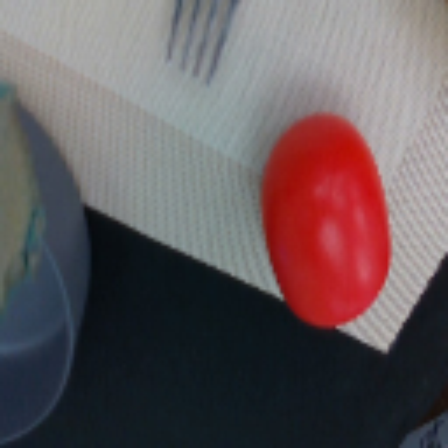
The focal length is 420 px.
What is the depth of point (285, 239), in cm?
17.1
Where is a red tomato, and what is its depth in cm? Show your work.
Pixel: (327, 218)
Edges: (268, 230), (386, 211)
Apparent span = √((386 − 268)² + (230 − 211)²) = 120 px
Actual span ≈ 4.7 cm
Depth = focal length × actual span / apparent span = 420 × 4.7 / 120 = 16.4 cm
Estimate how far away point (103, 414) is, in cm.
26.6
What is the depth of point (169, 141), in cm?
19.2
